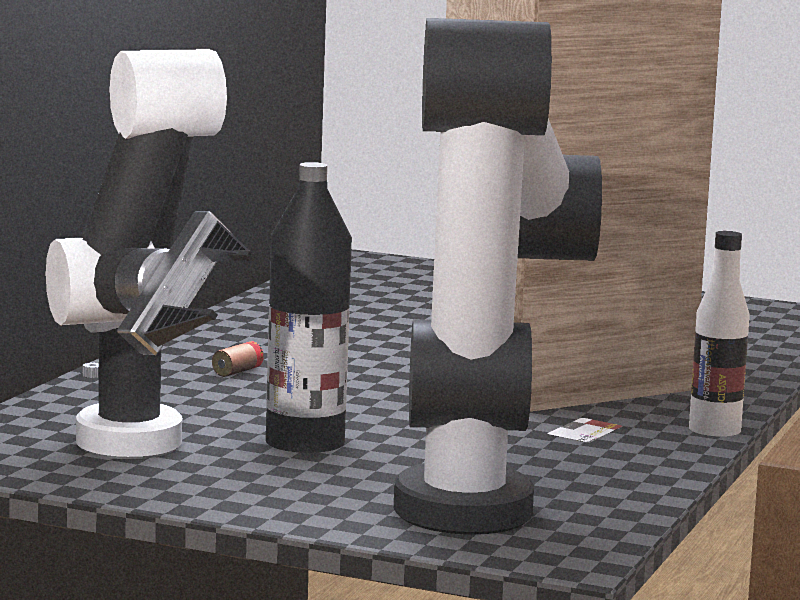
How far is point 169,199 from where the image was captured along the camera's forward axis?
2.439 meters

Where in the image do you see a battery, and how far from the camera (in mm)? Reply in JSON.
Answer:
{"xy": [237, 359], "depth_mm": 2865}

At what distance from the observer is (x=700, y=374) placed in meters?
2.695

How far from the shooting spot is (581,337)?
9.144 ft

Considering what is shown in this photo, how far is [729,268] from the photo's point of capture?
2.670 meters

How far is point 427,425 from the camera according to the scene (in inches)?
92.31

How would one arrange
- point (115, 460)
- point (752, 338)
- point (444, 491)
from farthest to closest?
point (752, 338) > point (115, 460) > point (444, 491)

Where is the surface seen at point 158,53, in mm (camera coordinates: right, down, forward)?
(-242, -247, 2367)

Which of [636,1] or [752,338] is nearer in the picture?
[636,1]

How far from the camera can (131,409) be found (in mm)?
2536

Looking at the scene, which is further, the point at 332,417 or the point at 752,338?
the point at 752,338

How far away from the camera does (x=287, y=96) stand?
137.10 inches

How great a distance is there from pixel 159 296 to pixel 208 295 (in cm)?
101.1

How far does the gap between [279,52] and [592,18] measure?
0.840 meters

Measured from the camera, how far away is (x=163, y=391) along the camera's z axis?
9.171 ft

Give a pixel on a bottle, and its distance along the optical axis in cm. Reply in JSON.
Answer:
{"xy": [720, 345], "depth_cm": 267.6}

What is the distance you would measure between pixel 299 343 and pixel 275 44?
0.970 m

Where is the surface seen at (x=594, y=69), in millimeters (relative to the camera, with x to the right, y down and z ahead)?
(224, -265, 2713)

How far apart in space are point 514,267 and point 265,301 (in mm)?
1009
